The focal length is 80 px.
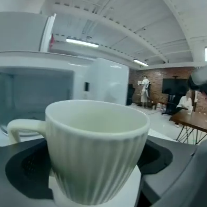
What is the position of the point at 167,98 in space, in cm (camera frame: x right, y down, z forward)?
(345.2, -19.4, 372.4)

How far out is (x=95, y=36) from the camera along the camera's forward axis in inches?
98.20

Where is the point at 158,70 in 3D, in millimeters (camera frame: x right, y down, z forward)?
(3265, -1857, 3982)

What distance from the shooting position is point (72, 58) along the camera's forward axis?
0.16 meters

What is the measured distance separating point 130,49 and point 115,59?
99.1 centimetres

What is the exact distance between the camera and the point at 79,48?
10.103ft

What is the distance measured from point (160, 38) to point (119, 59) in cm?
244.8

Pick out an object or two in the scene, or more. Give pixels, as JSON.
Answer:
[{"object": "cup", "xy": [95, 157]}]

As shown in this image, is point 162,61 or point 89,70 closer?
point 89,70

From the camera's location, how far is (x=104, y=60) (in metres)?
0.16

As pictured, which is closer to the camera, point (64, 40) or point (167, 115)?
point (64, 40)

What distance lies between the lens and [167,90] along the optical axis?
328.3 cm

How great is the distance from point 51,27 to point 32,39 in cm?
16.6

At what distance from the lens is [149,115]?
3175mm

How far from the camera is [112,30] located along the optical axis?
2071 millimetres

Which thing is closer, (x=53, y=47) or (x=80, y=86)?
(x=80, y=86)

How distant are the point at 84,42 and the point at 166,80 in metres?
3.95

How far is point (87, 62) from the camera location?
17.7cm
